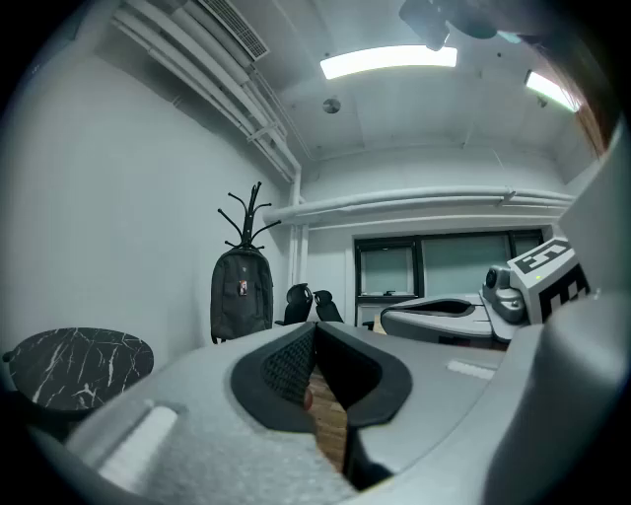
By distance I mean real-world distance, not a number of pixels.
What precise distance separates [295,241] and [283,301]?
98.9 centimetres

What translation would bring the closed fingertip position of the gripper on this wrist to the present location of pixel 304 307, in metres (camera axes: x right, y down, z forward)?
(-0.116, 0.461, 1.185)

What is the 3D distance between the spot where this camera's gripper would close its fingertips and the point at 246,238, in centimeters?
81.8

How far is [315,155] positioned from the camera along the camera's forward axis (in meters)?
2.264

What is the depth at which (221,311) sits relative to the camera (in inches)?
23.60

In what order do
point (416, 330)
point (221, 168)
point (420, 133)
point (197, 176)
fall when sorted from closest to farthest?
point (416, 330) < point (197, 176) < point (221, 168) < point (420, 133)

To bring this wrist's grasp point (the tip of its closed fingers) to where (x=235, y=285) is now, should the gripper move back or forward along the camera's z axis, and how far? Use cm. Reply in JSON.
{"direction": "forward", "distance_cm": 54.9}

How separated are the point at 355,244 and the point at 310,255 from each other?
707 mm

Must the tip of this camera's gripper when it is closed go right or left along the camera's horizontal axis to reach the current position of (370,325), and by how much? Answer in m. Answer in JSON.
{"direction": "right", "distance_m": 0.619}

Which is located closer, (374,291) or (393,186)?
(393,186)

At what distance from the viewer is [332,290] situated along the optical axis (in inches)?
77.62

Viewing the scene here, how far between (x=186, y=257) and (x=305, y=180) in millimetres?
1966

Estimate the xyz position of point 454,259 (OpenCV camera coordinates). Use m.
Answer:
(1.987, 0.135, 1.690)

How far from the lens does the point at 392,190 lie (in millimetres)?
1396

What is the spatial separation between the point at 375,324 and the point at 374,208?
128.9 centimetres

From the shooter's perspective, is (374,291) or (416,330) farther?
(374,291)

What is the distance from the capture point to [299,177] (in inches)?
78.20

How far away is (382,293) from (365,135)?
7.990 ft

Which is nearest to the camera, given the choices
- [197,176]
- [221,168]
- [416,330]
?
[416,330]

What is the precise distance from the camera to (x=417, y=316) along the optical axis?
0.108 metres

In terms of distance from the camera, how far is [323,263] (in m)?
2.087

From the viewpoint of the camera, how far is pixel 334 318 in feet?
5.099

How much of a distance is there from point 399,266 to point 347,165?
173.8 centimetres

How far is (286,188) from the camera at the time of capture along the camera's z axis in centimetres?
254.0

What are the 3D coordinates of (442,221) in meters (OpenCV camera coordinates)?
(1.697, -0.393, 1.634)

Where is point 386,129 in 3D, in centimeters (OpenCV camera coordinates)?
(106.8, -182.6, 175.1)

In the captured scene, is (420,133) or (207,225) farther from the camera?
(420,133)
